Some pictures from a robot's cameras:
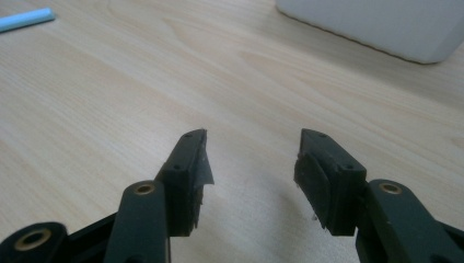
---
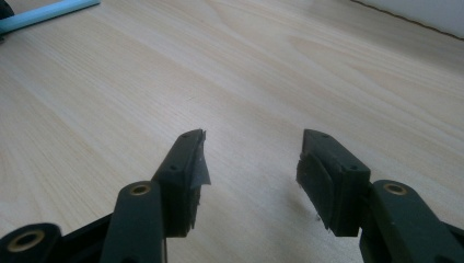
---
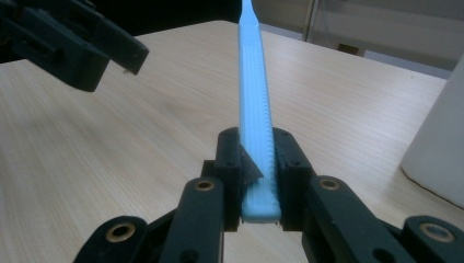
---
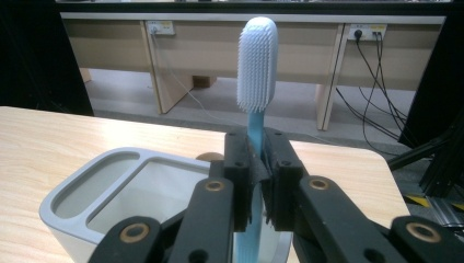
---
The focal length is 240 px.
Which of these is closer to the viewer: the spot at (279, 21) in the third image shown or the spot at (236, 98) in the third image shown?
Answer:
That's the spot at (236, 98) in the third image shown.
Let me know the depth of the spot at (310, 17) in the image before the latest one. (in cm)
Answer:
I'd estimate 154.5 centimetres.
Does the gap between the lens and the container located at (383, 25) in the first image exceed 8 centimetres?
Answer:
Yep.
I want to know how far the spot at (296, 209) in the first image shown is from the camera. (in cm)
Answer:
About 11.8 centimetres.
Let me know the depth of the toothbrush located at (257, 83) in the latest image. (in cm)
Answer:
8.5 centimetres or so.
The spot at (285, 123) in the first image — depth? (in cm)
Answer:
Roughly 14.7 centimetres from the viewpoint.
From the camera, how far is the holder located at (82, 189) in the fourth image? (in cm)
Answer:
Its depth is about 16.6 centimetres.
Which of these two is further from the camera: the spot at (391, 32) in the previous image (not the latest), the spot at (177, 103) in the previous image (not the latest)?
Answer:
The spot at (391, 32) in the previous image (not the latest) is farther.
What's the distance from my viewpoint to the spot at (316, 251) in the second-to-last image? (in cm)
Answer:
The spot at (316, 251) in the second-to-last image sits about 6.5 centimetres away.
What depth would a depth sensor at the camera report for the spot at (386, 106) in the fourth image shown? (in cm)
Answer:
I'd estimate 178.6 centimetres.
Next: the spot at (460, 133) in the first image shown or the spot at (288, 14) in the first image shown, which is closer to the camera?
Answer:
The spot at (460, 133) in the first image shown, it seems.
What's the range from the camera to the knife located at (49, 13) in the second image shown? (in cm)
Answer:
21.1 centimetres or so.
